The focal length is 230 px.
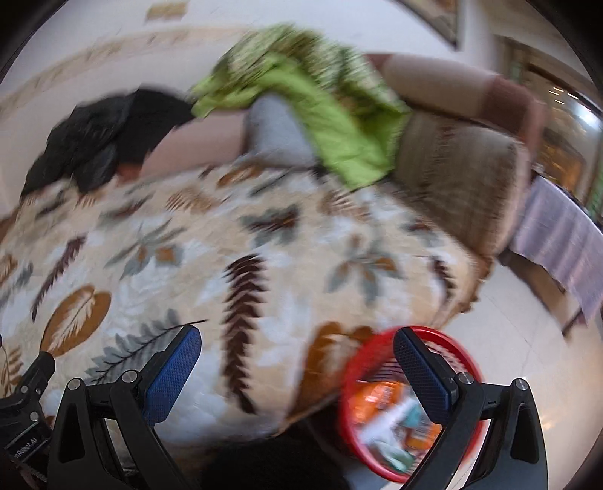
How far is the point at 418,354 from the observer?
8.0 centimetres

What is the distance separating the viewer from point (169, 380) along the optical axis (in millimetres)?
71

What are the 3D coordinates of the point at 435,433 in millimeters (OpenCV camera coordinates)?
(178, 223, 196)

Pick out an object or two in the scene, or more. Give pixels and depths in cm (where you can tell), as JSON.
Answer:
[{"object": "grey pillow", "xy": [279, 132], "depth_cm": 63.2}, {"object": "tiled floor", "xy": [527, 339]}, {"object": "striped cloth", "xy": [565, 241]}, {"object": "brown cushion", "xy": [460, 176], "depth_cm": 47.6}, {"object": "red mesh basket", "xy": [380, 350]}]

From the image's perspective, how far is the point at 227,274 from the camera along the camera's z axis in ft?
1.047

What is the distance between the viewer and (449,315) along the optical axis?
0.436 metres

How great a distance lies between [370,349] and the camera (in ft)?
0.799

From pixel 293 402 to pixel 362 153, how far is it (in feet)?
2.361

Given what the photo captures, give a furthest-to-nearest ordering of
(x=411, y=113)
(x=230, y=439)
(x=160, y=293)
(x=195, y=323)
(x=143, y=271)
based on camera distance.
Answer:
(x=411, y=113) > (x=143, y=271) > (x=160, y=293) > (x=195, y=323) > (x=230, y=439)

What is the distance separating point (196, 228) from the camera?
0.400 metres

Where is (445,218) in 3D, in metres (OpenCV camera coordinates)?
(0.401, -0.116, 0.527)

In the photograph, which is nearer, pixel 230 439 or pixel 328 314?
pixel 230 439

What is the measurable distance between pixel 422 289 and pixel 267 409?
0.308 meters

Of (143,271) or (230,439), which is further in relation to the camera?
(143,271)

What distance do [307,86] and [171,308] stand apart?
2.541ft

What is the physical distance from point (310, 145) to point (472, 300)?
2.260ft

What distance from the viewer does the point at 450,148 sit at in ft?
1.623

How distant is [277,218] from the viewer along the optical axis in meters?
0.456
